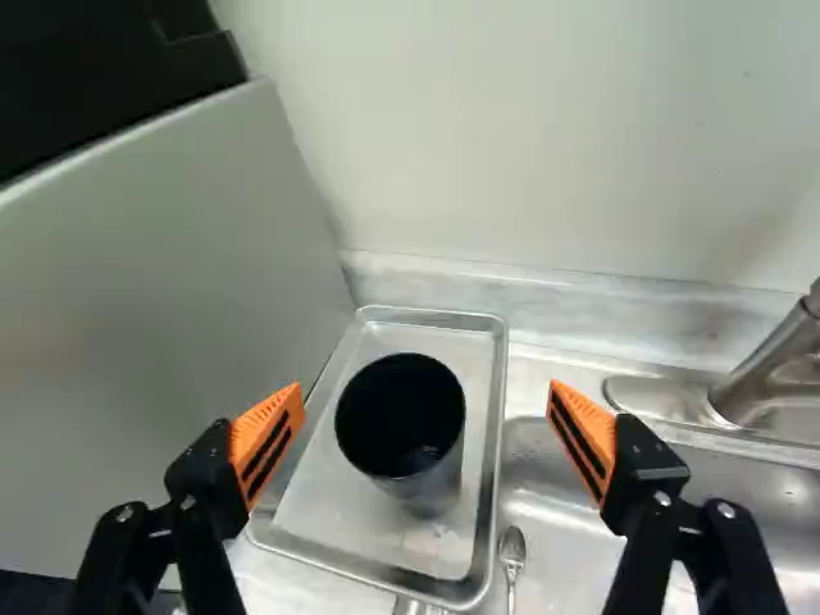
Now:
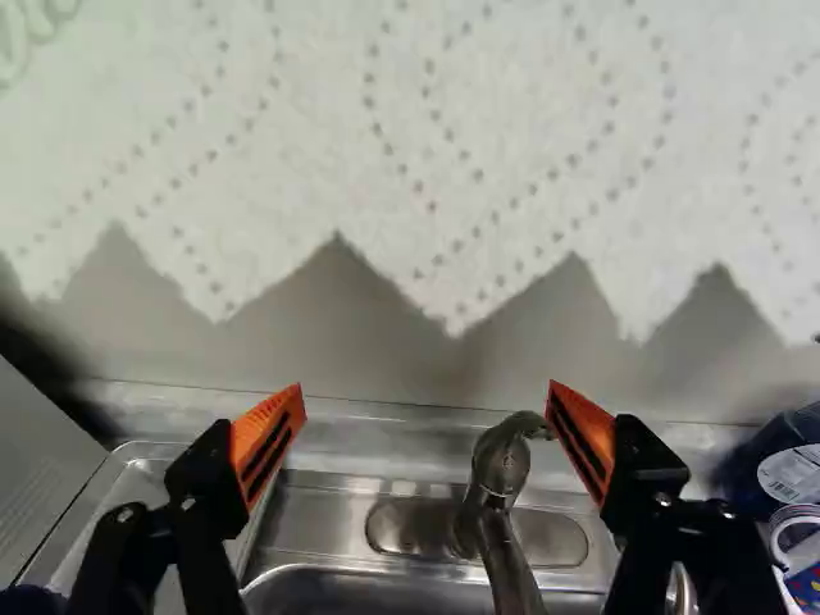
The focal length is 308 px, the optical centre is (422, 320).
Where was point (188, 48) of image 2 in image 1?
out of view
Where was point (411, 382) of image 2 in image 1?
[674, 248]
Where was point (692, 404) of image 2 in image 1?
out of view
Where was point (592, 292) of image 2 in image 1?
out of view
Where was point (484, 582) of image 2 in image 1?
[745, 453]
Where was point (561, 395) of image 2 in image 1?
on the gripper
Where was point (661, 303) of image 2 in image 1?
out of view
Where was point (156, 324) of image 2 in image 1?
[426, 182]
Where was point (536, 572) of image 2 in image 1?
[804, 451]
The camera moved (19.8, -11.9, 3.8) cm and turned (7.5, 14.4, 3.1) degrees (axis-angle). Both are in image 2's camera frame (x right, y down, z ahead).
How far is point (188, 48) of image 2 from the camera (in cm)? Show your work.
Match in image 1: out of view, so can't triangulate
Depth by eye ≈ 18.2 cm
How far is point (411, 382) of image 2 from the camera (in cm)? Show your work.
Match in image 1: (674, 248)
Lens distortion: small
Corrected for the turn = (674, 248) rotated by (-7.5, -14.4, -3.1) degrees = (559, 288)
Disparity in x = 559 − 411 = 148 px
Pixels from centre = 559 − 422 = 137 px
Depth = (focal length × move right − pixels from centre × move ahead) / disparity = (308 × 19.8 − 137 × 3.8) / 148 = (6098.4 − 520.6) / 148 = 5577.8 / 148 = 37.7 cm
